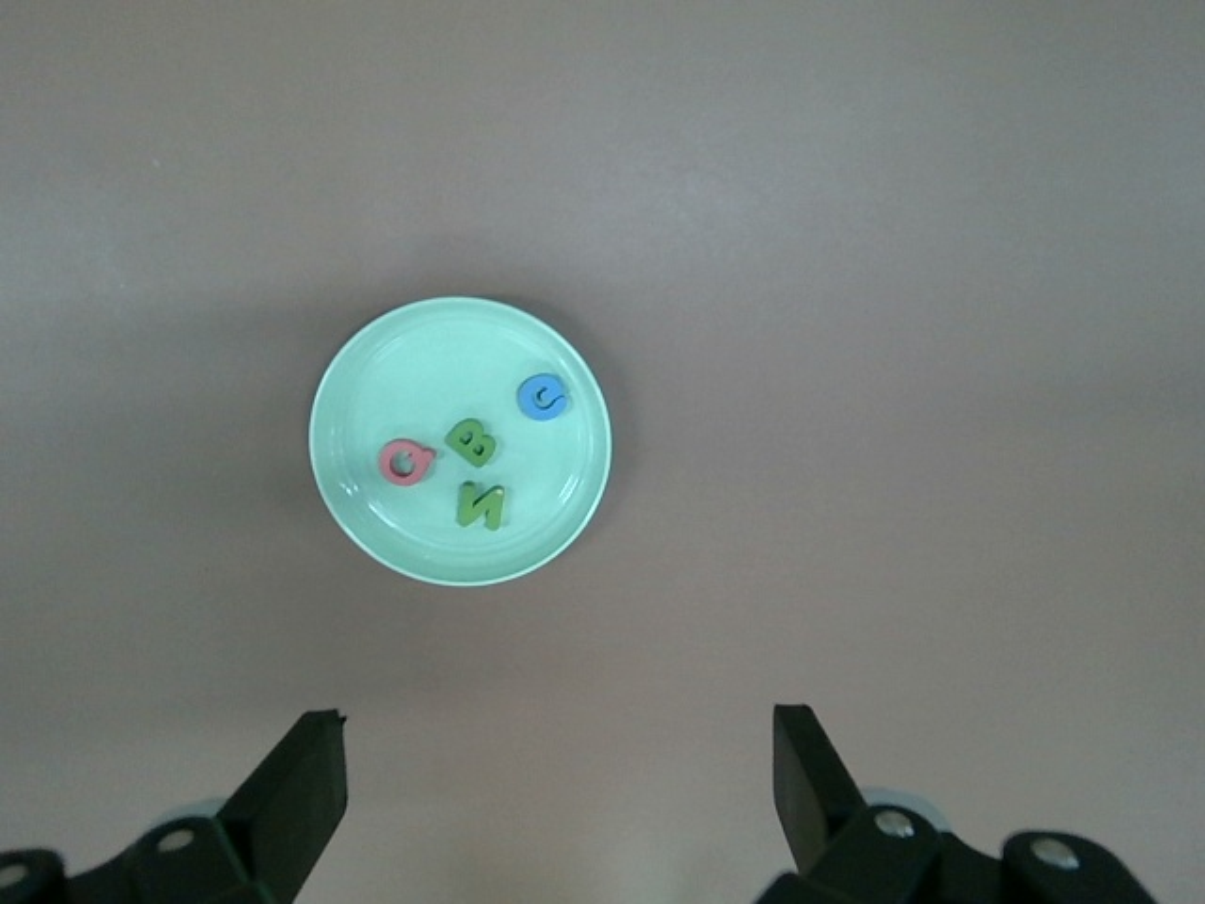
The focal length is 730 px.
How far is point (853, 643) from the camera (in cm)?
57.1
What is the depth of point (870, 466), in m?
0.53
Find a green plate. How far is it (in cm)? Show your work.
Location: (441, 362)
Opposite edges: (309, 441), (610, 441)
Size in the image = 610 − 309 = 301 px
Real size ≈ 19.8 cm
Depth = focal length × real size / size in the image = 730 × 19.8 / 301 = 48.0 cm
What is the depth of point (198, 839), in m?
0.10
